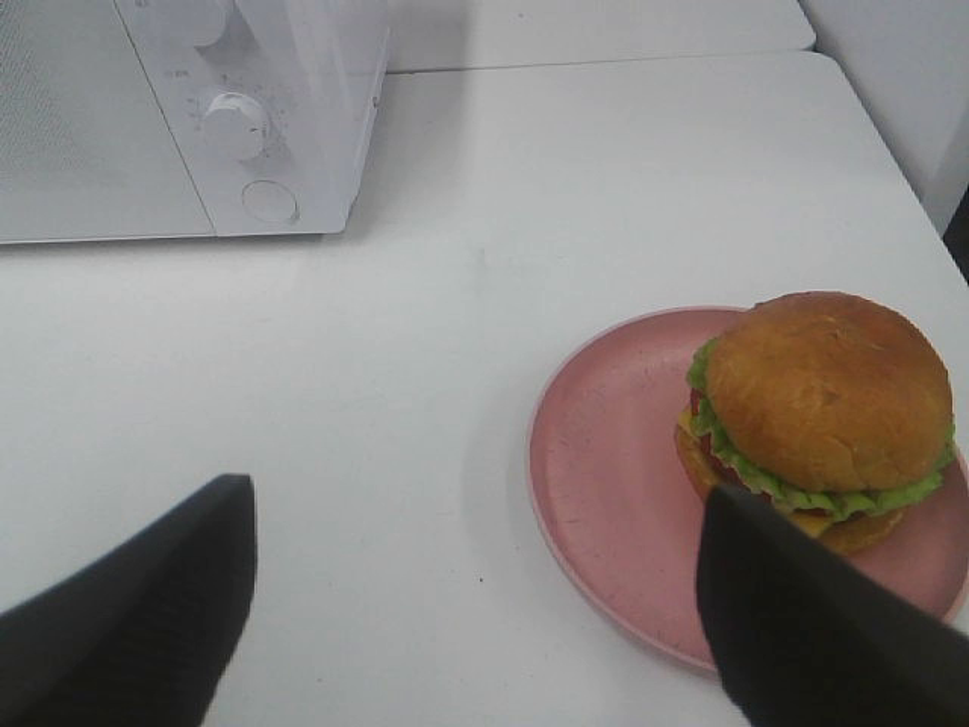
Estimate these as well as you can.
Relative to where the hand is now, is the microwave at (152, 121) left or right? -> left
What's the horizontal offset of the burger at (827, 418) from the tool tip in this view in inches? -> right 6 in
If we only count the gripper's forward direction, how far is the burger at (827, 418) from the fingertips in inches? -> 7 in
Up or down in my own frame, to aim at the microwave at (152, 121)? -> up
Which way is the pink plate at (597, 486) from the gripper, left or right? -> right
